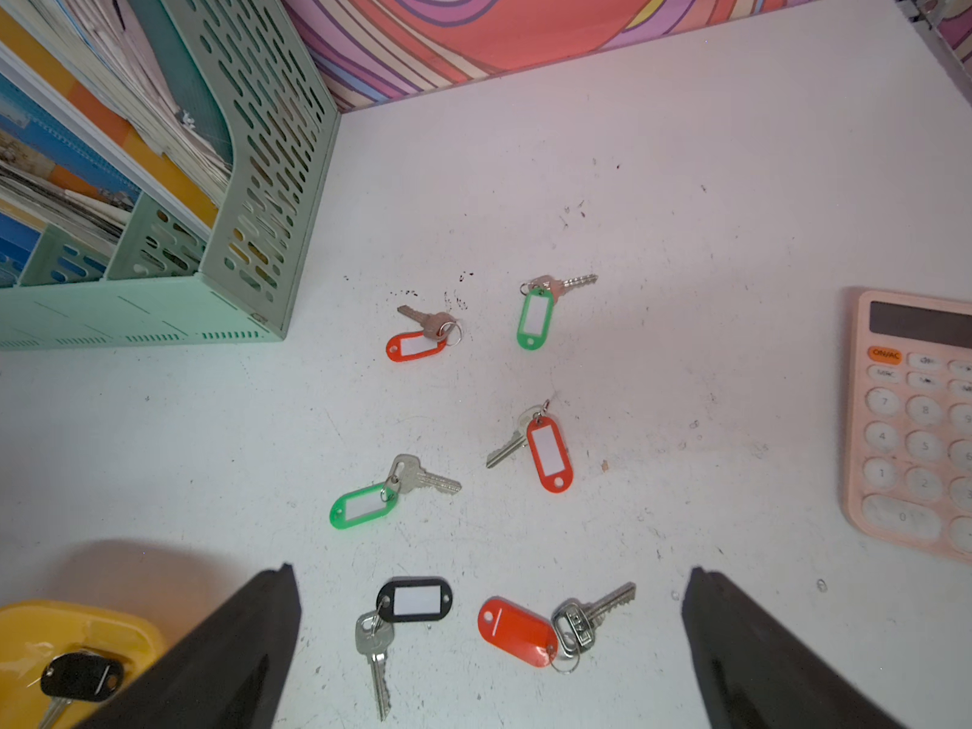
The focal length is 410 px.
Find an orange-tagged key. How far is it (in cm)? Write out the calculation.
Position in the image: (511, 626)
Edges: (479, 611), (556, 652)
Size in pixels = sqrt((556 - 479)**2 + (652 - 611)**2) = 87 px
Real size ~ 5.0 cm
Distance from the camera = focal length * real size / size in pixels = 410 * 5.0 / 87 = 23.6 cm
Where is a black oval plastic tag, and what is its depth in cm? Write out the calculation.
Position in the image: (414, 598)
Edges: (376, 600), (452, 598)
Size in pixels = sqrt((452 - 376)**2 + (600 - 598)**2) = 76 px
Real size ~ 5.0 cm
Distance from the camera = focal length * real size / size in pixels = 410 * 5.0 / 76 = 27.0 cm
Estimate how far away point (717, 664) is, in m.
0.08
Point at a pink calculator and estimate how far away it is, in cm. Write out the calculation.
Position in the image: (944, 459)
Edges: (943, 554), (958, 302)
Size in pixels = sqrt((958 - 943)**2 + (554 - 302)**2) = 252 px
Real size ~ 14.3 cm
Distance from the camera = focal length * real size / size in pixels = 410 * 14.3 / 252 = 23.3 cm
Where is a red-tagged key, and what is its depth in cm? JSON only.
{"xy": [551, 457], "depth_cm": 27.7}
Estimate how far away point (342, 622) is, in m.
0.27
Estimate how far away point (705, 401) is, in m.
0.27
